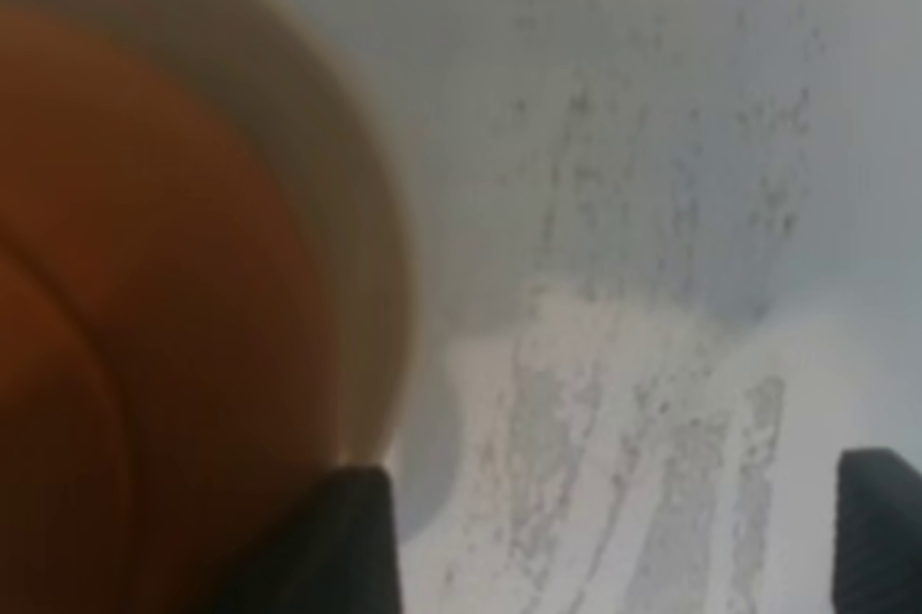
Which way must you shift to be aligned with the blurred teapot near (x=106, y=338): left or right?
Left.
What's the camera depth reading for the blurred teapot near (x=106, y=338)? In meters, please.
0.104 m.
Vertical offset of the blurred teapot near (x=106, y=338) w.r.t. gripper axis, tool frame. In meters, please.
Up 0.025 m.
